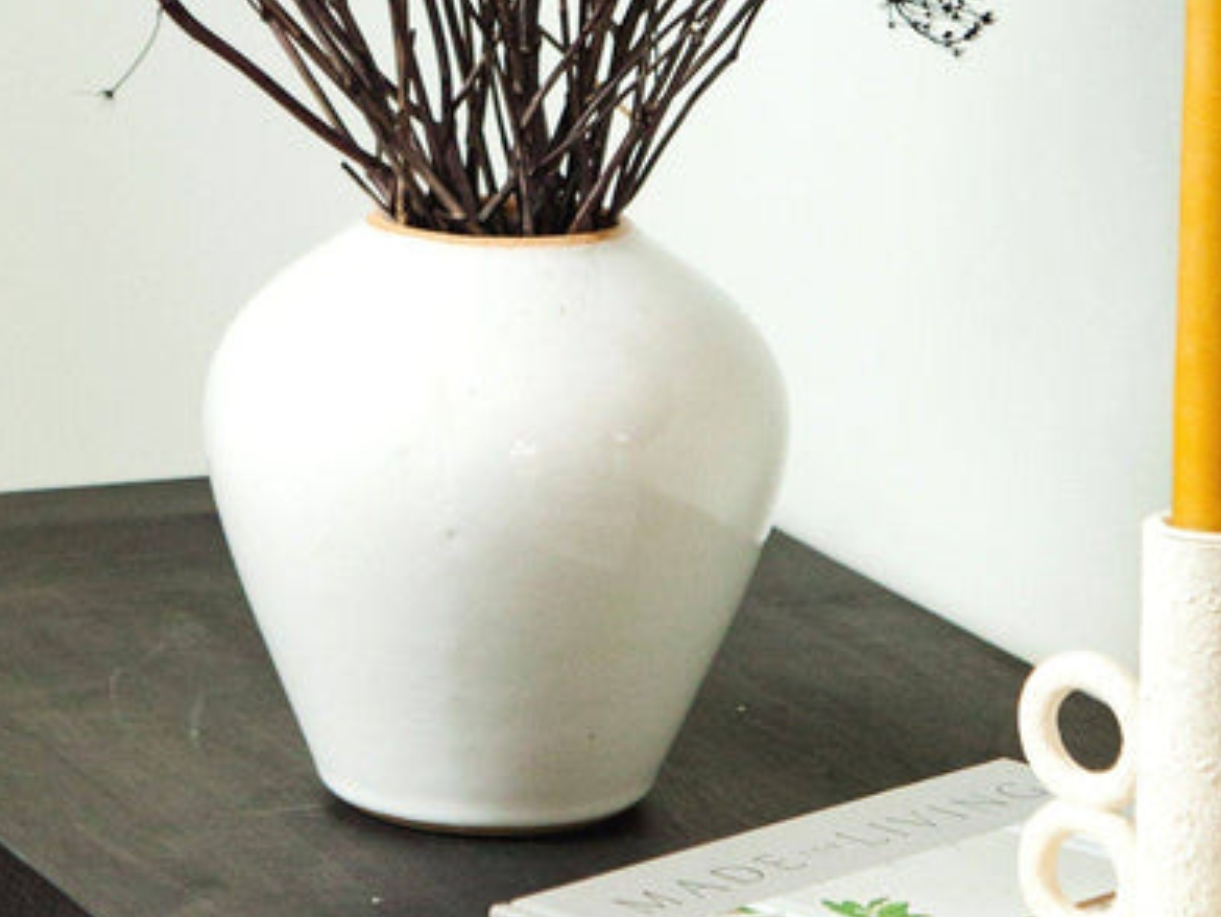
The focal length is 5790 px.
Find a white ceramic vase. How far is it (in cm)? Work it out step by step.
Position in the image: (493, 508)
Edges: (486, 236), (493, 824)
Size in the image = √((493 − 486)² + (824 − 236)²) = 588 px
True size ≈ 14.5 cm
Depth = focal length × true size ÷ size in the image = 5790 × 14.5 ÷ 588 = 142.8 cm
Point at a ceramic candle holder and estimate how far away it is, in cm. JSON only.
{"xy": [1200, 846], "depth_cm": 121.2}
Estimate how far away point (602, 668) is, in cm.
142.2
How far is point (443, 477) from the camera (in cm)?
139.7
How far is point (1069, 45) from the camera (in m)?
1.620
